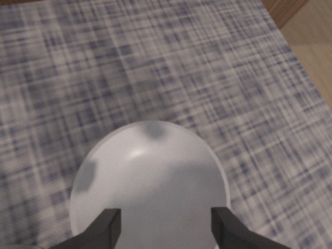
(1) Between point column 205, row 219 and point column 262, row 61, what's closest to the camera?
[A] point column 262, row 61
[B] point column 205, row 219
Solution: [B] point column 205, row 219
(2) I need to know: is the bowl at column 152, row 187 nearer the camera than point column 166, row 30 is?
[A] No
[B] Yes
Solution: [B] Yes
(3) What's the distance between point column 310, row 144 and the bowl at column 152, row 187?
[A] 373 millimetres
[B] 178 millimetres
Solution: [B] 178 millimetres
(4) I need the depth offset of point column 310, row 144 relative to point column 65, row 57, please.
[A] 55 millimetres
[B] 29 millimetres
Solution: [B] 29 millimetres
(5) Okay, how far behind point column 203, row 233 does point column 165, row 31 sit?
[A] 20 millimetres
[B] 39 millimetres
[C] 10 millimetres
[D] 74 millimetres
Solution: [D] 74 millimetres
